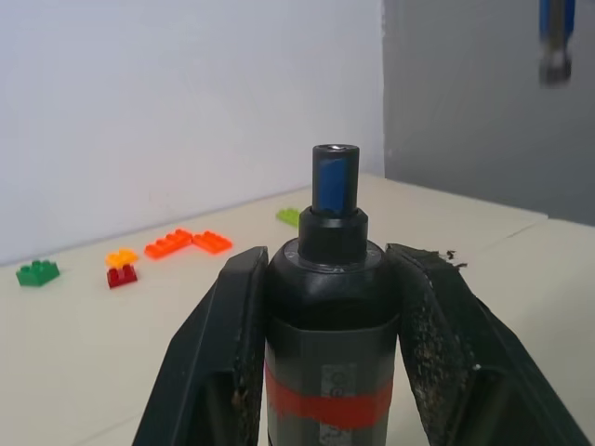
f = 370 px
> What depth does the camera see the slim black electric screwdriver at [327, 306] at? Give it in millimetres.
Approximately 77mm.
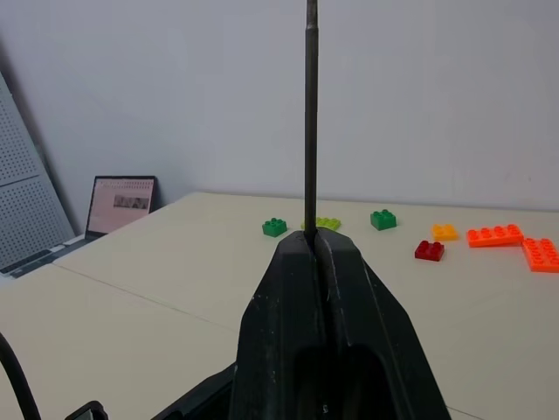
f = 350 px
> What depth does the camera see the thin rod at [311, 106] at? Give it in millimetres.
Approximately 90mm.
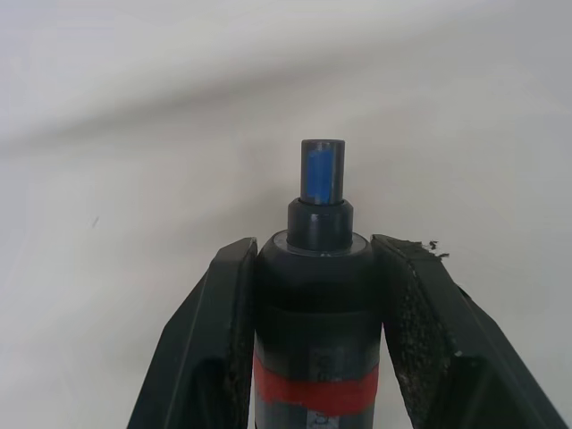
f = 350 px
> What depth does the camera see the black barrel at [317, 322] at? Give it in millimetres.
Approximately 80mm.
